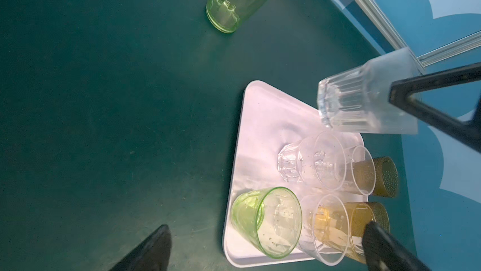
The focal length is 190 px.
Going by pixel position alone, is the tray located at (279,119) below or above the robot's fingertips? Above
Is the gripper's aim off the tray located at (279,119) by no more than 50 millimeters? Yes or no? No
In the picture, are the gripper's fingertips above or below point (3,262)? Above
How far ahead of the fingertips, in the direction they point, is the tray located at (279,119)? Approximately 10.0 inches
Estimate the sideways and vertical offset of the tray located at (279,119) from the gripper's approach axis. Right 0.9 inches; down 3.1 inches
